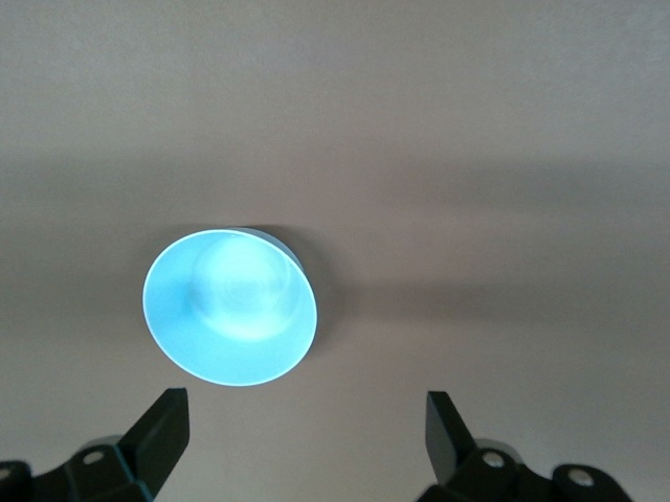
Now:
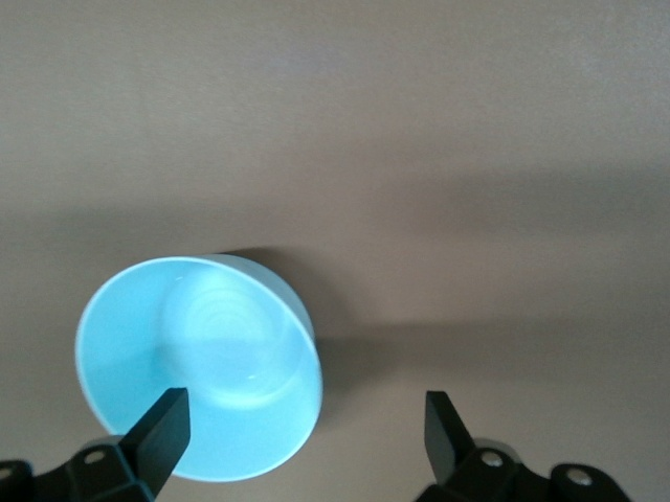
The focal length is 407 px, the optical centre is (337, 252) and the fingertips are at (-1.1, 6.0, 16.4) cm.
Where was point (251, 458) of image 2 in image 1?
[256, 373]
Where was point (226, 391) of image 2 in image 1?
[239, 327]
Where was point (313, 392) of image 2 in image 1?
[304, 331]
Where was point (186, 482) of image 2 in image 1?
[201, 383]
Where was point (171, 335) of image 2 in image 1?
[200, 285]
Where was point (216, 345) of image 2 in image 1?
[234, 293]
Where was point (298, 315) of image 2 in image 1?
[303, 275]
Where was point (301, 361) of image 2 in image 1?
[296, 308]
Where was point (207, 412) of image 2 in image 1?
[223, 342]
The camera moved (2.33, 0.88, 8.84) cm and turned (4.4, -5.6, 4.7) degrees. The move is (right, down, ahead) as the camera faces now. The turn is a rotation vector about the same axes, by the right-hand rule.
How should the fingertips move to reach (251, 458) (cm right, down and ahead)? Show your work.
Match in image 1: (256, 373)
Lens distortion: small
Without the rotation = (256, 373) rotated by (-4.4, 5.6, -4.7) degrees = (307, 411)
Shift in x = 307 - 251 = 56 px
Pixels from centre = 307 - 337 = -30 px
Depth = (focal length · move right - pixels from centre · move ahead) / shift = (407 · 2.33 - (-30) · 8.84) / 56 = (948.31 - (-265.2)) / 56 = 1213.51 / 56 = 21.7 cm
Right of the camera ≈ -4.6 cm
Down from the camera ≈ 11.2 cm
From the fingertips = (right, down, depth) - fingertips = (-4.6, 11.2, 21.7) - (-1.1, 6.0, 16.4) = (-3.5, 5.2, 5.3) cm
Between the fingers? no
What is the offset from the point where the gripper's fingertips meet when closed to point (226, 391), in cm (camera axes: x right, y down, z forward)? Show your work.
Match in image 1: (239, 327)
Lens distortion: small
Without the rotation = (239, 327) rotated by (-4.4, 5.6, -4.7) degrees = (287, 364)
Shift in x = 287 - 226 = 61 px
Pixels from centre = 287 - 337 = -50 px
Depth = (focal length · move right - pixels from centre · move ahead) / shift = (407 · 2.33 - (-50) · 8.84) / 61 = (948.31 - (-442)) / 61 = 1390.31 / 61 = 22.8 cm
Right of the camera = (x - centre x) · depth / focal length = (226 - 337) · 22.8 / 407 = -6.2 cm
Down from the camera = (y - centre y) · depth / focal length = (391 - 252) · 22.8 / 407 = 7.8 cm
From the fingertips = (right, down, depth) - fingertips = (-6.2, 7.8, 22.8) - (-1.1, 6.0, 16.4) = (-5.1, 1.8, 6.4) cm
Between the fingers? no
